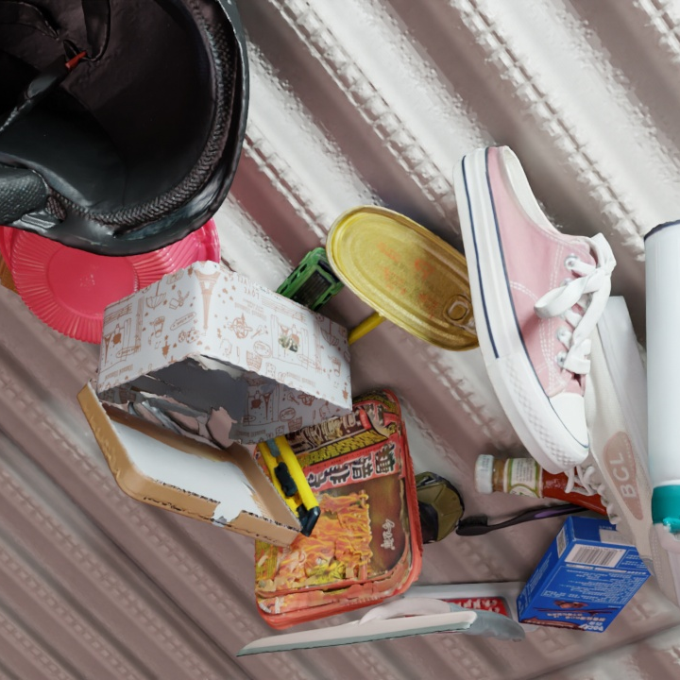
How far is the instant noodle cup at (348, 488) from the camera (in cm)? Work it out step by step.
Edge pixels: (356, 396), (355, 609)
Physical size across the line of sight ≈ 18.9 cm
Size in the image = sqrt((356 - 355)^2 + (609 - 396)^2) = 213 px
Focal length ≈ 870 px
Distance = focal length * physical size / size in the image = 870 * 18.9 / 213 = 77.2 cm
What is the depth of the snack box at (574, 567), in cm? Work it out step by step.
Edge pixels: (607, 520), (540, 625)
Physical size across the line of sight ≈ 11.0 cm
Size in the image = sqrt((607 - 540)^2 + (625 - 520)^2) = 125 px
Distance = focal length * physical size / size in the image = 870 * 11.0 / 125 = 76.6 cm
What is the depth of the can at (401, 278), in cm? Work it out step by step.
Edge pixels: (327, 261), (466, 261)
Physical size across the line of sight ≈ 10.8 cm
Size in the image = 466 - 327 = 139 px
Distance = focal length * physical size / size in the image = 870 * 10.8 / 139 = 67.6 cm
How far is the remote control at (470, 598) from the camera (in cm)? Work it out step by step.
Edge pixels: (404, 593), (517, 617)
Physical size across the line of sight ≈ 11.5 cm
Size in the image = sqrt((517 - 404)^2 + (617 - 593)^2) = 116 px
Distance = focal length * physical size / size in the image = 870 * 11.5 / 116 = 86.2 cm
